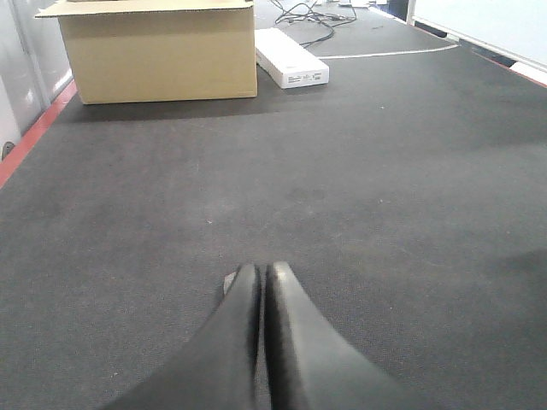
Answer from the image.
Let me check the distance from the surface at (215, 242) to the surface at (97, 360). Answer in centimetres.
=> Approximately 21.6cm.
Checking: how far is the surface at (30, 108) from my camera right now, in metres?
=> Approximately 1.035m.
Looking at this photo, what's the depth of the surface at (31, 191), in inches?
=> Approximately 28.9in.
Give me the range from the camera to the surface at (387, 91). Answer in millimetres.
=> Approximately 1115mm.
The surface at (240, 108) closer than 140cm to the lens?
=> Yes.
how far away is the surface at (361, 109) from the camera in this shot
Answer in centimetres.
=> Approximately 101.3cm.
